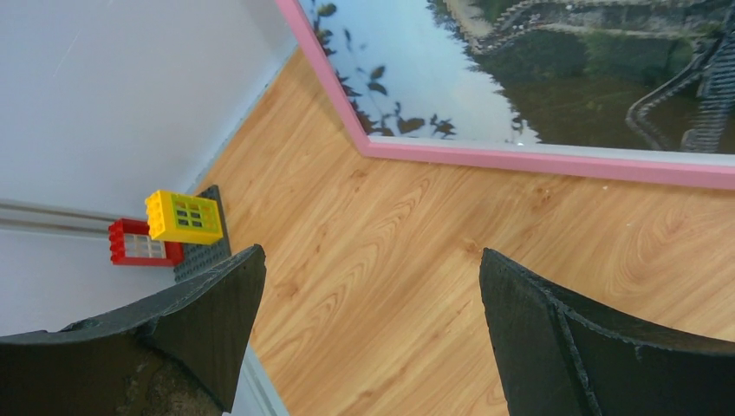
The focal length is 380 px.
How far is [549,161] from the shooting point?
35.6cm

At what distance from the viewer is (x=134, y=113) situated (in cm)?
52.8

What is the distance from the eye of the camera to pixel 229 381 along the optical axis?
11.3 centimetres

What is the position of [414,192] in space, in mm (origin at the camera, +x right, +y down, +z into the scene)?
(49, -23, 453)

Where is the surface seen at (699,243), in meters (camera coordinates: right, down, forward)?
(0.278, 0.027, 0.317)

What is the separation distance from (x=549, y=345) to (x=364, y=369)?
0.39 m

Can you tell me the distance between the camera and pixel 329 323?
0.48 meters

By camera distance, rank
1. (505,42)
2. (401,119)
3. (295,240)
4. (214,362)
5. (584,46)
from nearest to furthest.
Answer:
(214,362), (584,46), (505,42), (401,119), (295,240)

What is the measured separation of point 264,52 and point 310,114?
134 mm

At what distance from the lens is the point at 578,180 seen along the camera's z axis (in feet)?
1.21

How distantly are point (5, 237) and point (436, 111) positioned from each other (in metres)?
0.58

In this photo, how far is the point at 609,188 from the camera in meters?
0.36

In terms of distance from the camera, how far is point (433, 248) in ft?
1.41

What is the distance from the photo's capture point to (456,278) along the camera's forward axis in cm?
41.2

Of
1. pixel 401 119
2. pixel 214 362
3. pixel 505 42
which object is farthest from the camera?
pixel 401 119

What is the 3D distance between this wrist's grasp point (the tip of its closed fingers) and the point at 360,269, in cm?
32.7

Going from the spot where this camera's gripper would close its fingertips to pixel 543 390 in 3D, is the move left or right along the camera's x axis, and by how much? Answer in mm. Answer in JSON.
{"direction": "right", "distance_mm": 44}

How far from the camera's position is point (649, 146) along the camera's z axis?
1.000ft

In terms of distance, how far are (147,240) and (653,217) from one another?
2.164 feet

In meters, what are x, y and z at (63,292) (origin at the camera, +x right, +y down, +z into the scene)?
(-0.415, 0.108, 0.495)

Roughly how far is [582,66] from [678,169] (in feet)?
0.41

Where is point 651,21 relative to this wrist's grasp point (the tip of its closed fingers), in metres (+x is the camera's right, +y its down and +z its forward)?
(0.174, -0.136, 0.081)

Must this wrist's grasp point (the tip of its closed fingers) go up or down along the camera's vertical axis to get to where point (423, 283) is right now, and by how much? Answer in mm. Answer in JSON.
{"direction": "down", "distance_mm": 65}

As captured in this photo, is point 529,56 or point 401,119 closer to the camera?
point 529,56

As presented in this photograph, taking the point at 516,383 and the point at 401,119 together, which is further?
the point at 401,119

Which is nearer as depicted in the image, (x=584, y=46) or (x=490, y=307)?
(x=490, y=307)

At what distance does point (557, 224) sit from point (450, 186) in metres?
0.12
